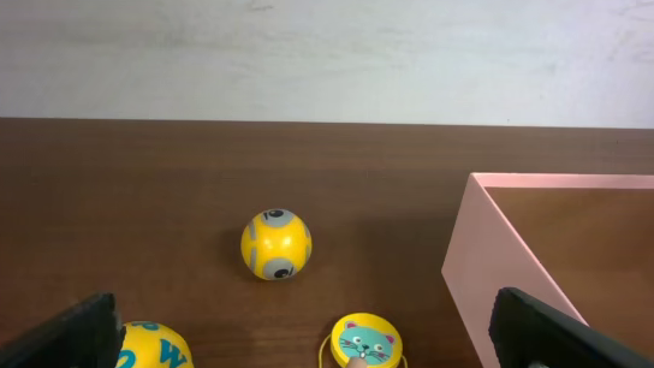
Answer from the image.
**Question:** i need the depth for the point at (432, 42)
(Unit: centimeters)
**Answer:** 57.6

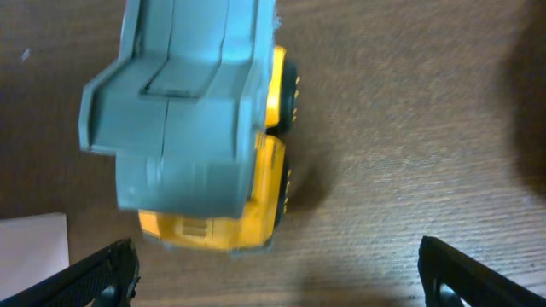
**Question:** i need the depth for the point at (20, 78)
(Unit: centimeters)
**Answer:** 15.5

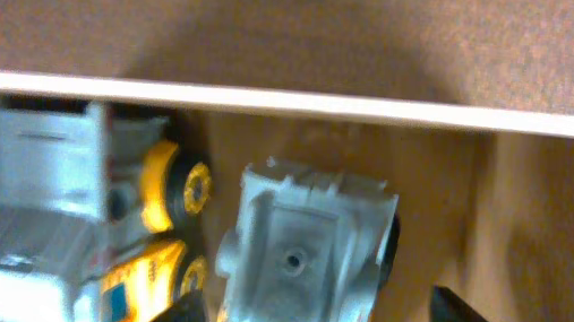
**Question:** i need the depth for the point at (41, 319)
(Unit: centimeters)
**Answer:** 11.5

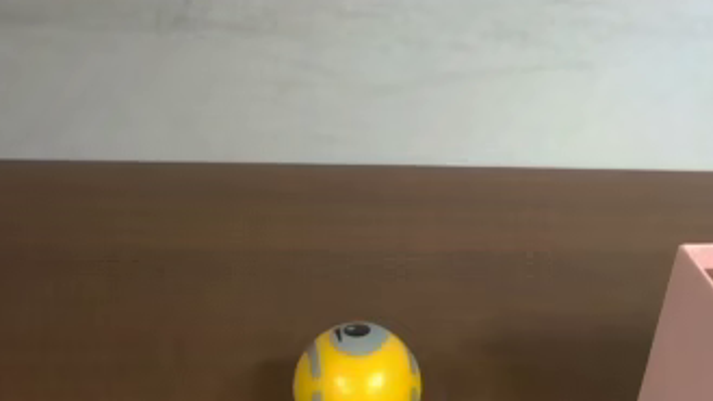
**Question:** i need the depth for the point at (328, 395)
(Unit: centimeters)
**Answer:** 30.2

